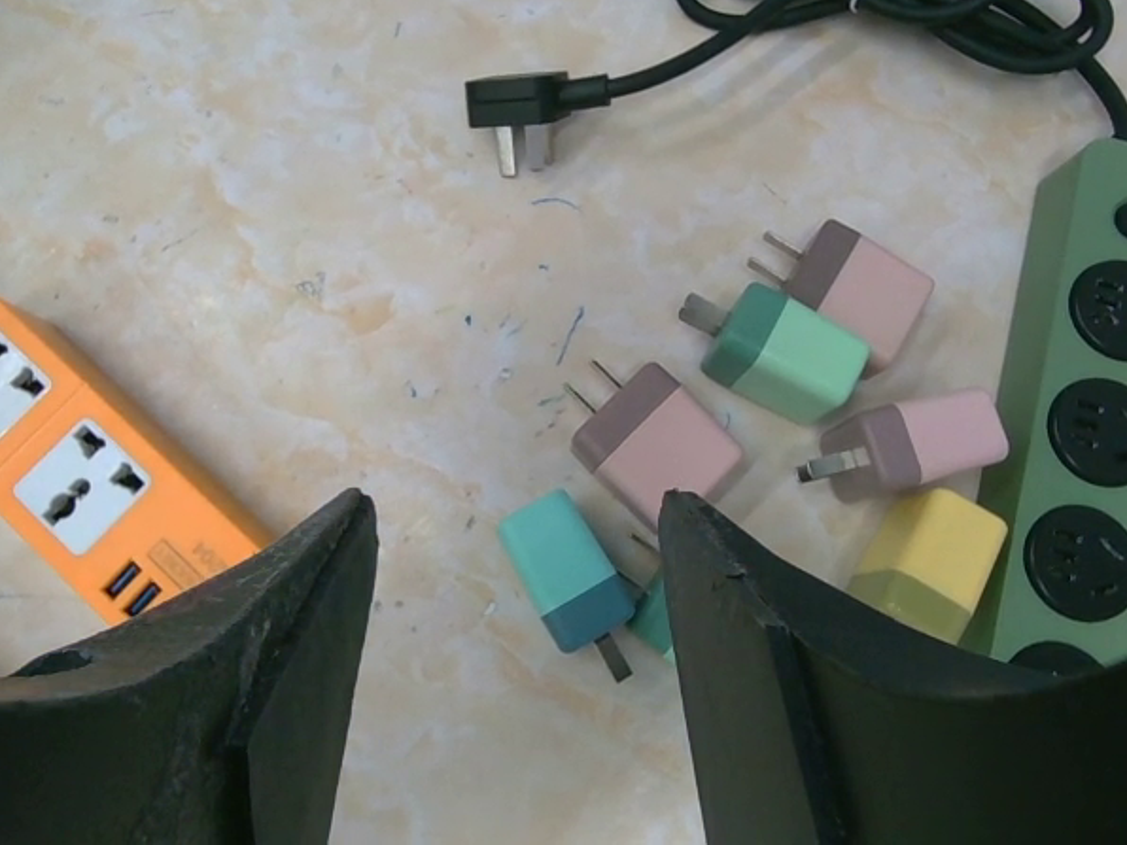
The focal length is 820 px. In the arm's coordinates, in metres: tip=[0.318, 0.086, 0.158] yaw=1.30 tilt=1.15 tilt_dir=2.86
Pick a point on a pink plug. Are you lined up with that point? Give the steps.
Pink plug: at (853, 278)
Where the gripper would land if lowered vertically: (524, 558)
Gap right in the picture ≈ 0.113 m
Gap up in the picture ≈ 0.096 m
Picture right, in the arm's axes = (cos(yaw), sin(yaw)) = (cos(1.30), sin(1.30)) = (0.267, 0.964)
Picture up, in the arm's axes = (-sin(yaw), cos(yaw)) = (-0.964, 0.267)
Move = gap right × picture right + gap up × picture up = 0.113 × (0.267, 0.964) + 0.096 × (-0.964, 0.267) = (-0.062, 0.135) m
New position = tip + move = (0.318, 0.086) + (-0.062, 0.135) = (0.256, 0.221) m
Length of the move = √((-0.062)² + 0.135²) = 0.149 m
Lined up (within 0.02 m)? 0.149 ≥ 0.02, so no
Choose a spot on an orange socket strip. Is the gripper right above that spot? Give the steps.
Orange socket strip: at (123, 513)
Where the gripper would land if lowered vertically: (524, 558)
Gap right in the picture ≈ -0.130 m
Gap up in the picture ≈ 0.015 m
Picture right, in the arm's axes = (cos(yaw), sin(yaw)) = (cos(1.30), sin(1.30)) = (0.267, 0.964)
Picture up, in the arm's axes = (-sin(yaw), cos(yaw)) = (-0.964, 0.267)
Move = gap right × picture right + gap up × picture up = -0.130 × (0.267, 0.964) + 0.015 × (-0.964, 0.267) = (-0.049, -0.121) m
New position = tip + move = (0.318, 0.086) + (-0.049, -0.121) = (0.269, -0.035) m
Length of the move = √((-0.049)² + (-0.121)²) = 0.131 m
Lined up (within 0.02 m)? 0.131 ≥ 0.02, so no
